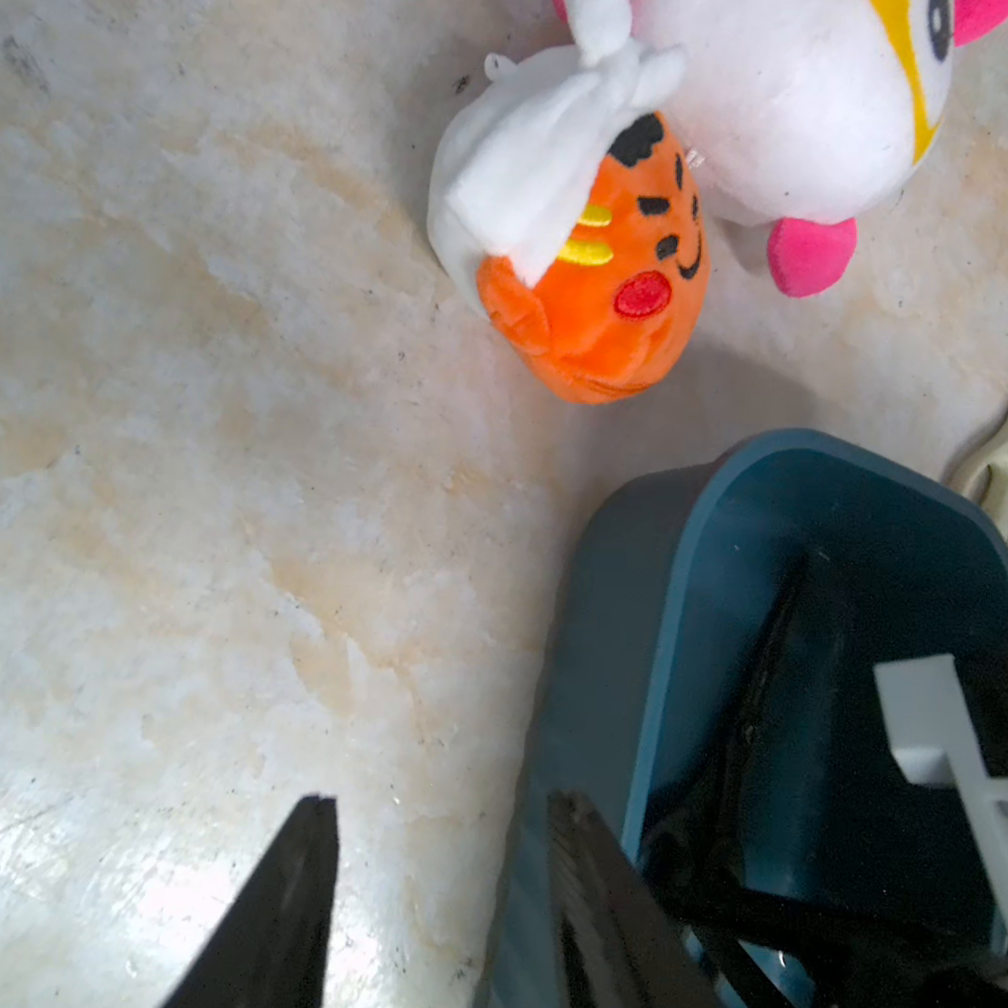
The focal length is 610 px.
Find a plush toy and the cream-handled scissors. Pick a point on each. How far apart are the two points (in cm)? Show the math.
Plush toy: at (562, 215), depth ≈ 15.2 cm
Cream-handled scissors: at (1004, 472), depth ≈ 31.1 cm
Gap in the image plane ≈ 26.1 cm
Depth gap = 31.1 - 15.2 = 15.9 cm
Distance = √(gap in the image plane² + depth gap²) = √(26.1² + 15.9²) = 30.6 cm
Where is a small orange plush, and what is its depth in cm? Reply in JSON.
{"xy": [599, 328], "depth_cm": 16.5}
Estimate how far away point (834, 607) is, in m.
0.26
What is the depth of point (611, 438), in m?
0.23
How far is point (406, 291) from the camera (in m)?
0.20
